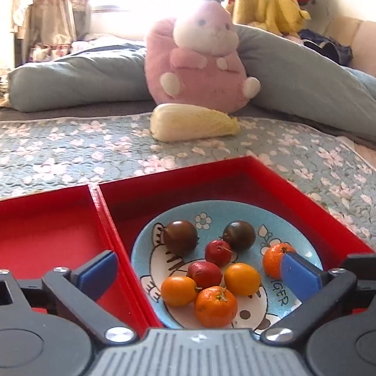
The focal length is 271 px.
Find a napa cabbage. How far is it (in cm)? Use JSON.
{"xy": [193, 128], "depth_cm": 56.3}
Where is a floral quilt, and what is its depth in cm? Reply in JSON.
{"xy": [55, 155], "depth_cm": 46.7}
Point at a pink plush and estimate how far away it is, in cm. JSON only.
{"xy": [199, 65], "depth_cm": 65.8}
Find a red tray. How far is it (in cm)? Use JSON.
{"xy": [18, 231], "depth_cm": 29.1}
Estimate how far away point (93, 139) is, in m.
0.55
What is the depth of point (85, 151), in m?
0.50
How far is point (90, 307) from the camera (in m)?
0.07
